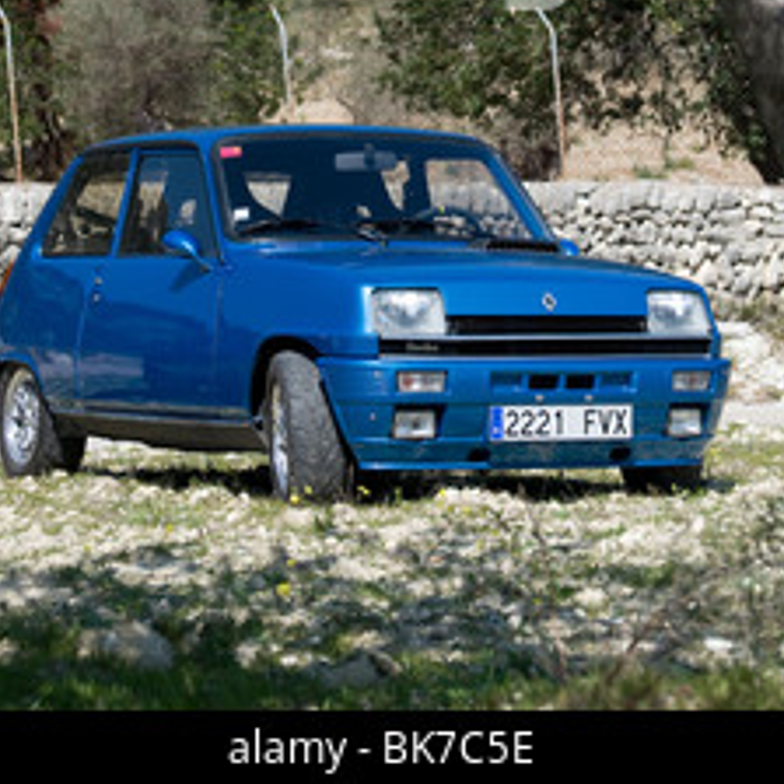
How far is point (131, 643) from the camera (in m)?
10.27
